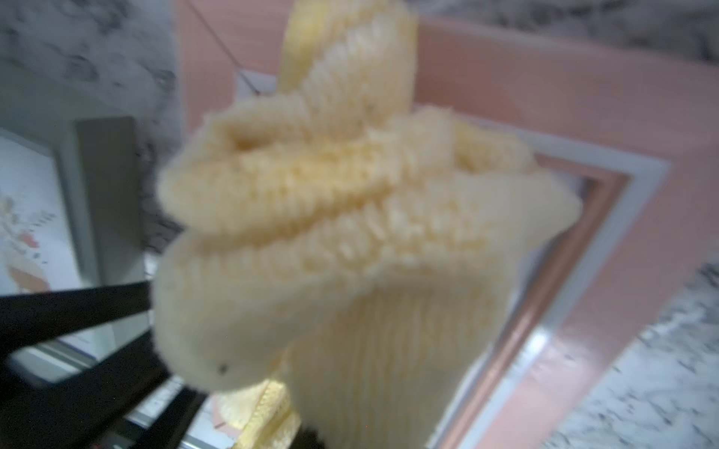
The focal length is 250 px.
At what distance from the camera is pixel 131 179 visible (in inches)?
4.51

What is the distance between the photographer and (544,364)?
104mm

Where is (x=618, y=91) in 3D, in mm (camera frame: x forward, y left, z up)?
(68, -72, 32)

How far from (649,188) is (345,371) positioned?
0.10 metres

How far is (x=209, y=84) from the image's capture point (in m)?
0.09

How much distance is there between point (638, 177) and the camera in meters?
0.07

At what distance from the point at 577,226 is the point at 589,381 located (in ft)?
0.23

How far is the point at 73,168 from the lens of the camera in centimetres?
9.8

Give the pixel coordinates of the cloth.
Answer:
(349, 233)

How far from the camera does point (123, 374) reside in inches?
2.82

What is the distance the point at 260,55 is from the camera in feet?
0.26

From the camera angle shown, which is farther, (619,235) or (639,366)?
(639,366)

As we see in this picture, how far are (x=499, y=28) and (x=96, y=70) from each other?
148 mm

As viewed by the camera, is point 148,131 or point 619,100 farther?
point 148,131

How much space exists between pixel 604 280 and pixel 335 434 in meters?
0.10

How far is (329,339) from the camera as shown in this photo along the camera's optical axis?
0.06m

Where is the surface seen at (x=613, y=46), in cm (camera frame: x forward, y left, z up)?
(6.5, -6.8, 4.2)

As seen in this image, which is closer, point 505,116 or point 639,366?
point 505,116
